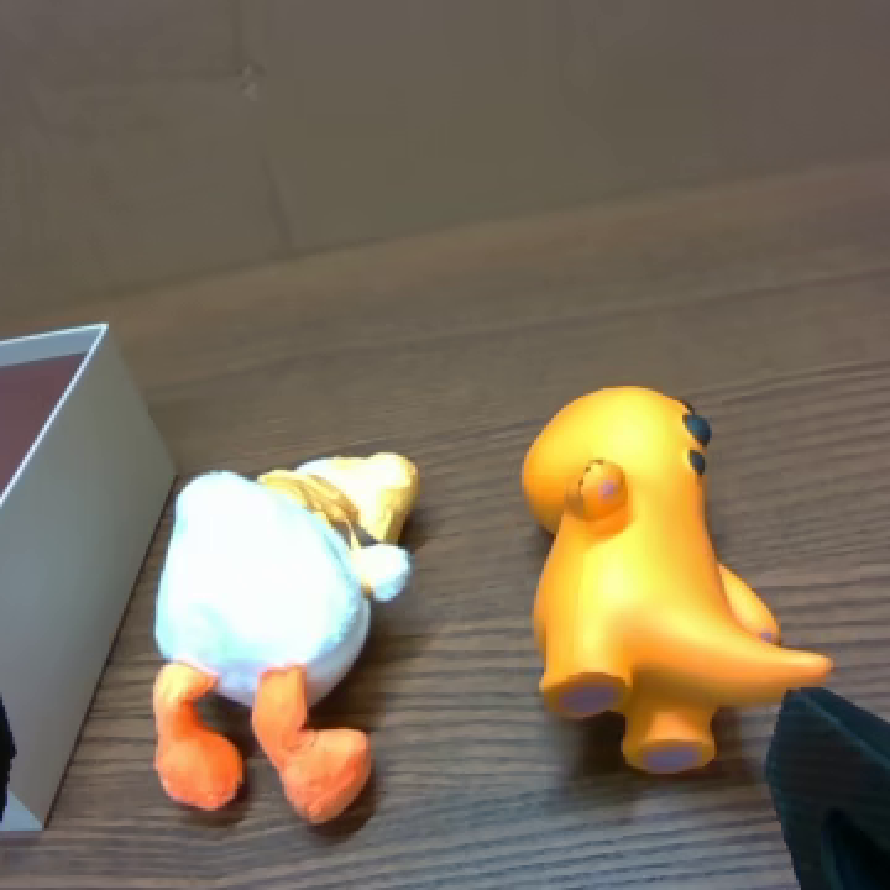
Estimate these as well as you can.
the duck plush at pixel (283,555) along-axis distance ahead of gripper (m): 0.152
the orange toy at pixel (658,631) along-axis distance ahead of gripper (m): 0.105
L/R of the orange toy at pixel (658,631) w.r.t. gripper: right
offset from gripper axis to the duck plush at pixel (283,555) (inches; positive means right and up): [-1.3, -2.8]
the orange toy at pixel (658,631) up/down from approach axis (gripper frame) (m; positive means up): -0.066
